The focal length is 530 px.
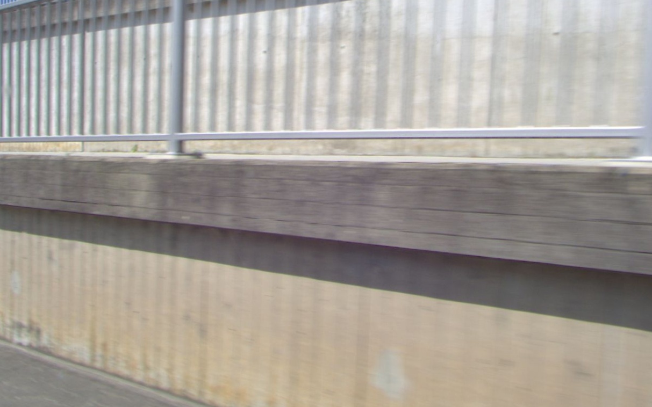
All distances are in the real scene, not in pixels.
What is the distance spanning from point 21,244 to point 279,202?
8.13 feet

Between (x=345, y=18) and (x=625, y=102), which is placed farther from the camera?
(x=625, y=102)

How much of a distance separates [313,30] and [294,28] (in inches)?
4.9

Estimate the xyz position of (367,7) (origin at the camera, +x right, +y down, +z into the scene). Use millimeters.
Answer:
(193, -873, 2386)

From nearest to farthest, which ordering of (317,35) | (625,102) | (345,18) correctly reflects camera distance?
(317,35)
(345,18)
(625,102)

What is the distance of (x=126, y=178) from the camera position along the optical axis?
3107 millimetres

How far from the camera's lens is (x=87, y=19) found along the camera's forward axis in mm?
3371

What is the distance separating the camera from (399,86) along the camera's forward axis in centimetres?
612

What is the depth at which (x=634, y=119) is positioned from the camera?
4.88 metres

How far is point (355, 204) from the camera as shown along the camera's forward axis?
2.30m

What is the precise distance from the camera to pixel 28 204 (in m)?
3.67

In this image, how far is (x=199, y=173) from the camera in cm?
278

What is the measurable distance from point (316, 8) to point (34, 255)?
2785 millimetres

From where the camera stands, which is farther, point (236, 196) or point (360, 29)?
point (236, 196)

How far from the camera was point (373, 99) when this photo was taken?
6311 millimetres

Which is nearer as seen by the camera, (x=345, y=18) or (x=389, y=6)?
(x=389, y=6)

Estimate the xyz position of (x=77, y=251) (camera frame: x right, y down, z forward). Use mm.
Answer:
(-1664, 302, 3581)

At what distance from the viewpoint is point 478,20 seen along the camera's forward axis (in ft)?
7.09

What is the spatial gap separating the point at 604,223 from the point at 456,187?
52 centimetres

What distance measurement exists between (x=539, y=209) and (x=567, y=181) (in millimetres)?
134

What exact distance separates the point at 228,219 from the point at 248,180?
232 millimetres

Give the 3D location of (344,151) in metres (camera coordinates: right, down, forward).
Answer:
(0.23, -0.63, 6.60)

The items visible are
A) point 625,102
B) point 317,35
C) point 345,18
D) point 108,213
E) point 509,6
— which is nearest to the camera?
point 509,6
